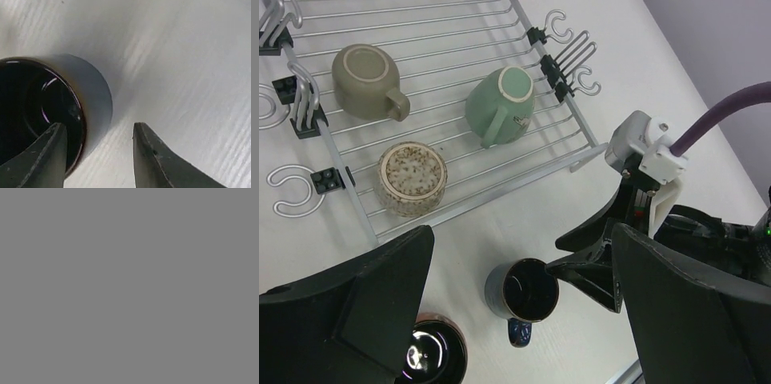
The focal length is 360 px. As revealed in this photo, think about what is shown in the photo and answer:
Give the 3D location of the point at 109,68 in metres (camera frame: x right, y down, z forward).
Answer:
(-0.011, -0.017, 0.233)

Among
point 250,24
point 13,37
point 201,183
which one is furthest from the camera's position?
point 13,37

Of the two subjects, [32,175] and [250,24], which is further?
[250,24]

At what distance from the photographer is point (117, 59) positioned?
0.232 m

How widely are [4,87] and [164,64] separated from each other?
0.100 metres

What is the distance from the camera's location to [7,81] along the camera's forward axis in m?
0.183

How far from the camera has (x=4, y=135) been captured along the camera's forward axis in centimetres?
18.9

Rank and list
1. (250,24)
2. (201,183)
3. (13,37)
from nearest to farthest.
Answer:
(201,183), (250,24), (13,37)

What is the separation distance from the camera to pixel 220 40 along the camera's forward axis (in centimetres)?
22.1

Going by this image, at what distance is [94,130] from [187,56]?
8.6cm

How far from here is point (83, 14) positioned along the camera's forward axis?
232mm

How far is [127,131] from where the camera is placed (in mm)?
237

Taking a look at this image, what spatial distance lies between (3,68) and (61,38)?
77 mm

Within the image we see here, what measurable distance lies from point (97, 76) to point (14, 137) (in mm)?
61

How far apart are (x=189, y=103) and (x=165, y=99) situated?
1.5cm

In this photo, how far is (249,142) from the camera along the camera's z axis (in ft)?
0.742

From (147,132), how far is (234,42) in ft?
0.388

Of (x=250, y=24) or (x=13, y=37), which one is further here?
(x=13, y=37)

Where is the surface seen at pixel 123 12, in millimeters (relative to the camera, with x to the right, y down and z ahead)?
(-1, -53, 228)

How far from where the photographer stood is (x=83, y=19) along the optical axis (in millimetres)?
232

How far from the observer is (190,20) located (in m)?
0.222

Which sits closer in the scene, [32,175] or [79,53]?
[32,175]

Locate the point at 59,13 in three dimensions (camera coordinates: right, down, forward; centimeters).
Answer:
(-4.4, -5.4, 23.4)
